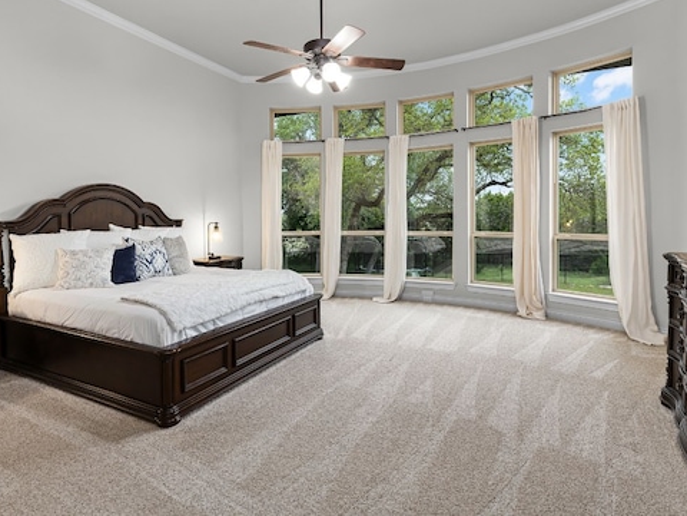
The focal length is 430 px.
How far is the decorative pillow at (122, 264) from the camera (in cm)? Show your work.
Opposite edges: (124, 246), (124, 283)
True span ≈ 34.1 cm
Span in the image = 283 - 246 = 37 px
Distance = focal length × true span / span in the image = 430 × 34.1 / 37 = 396.3 cm
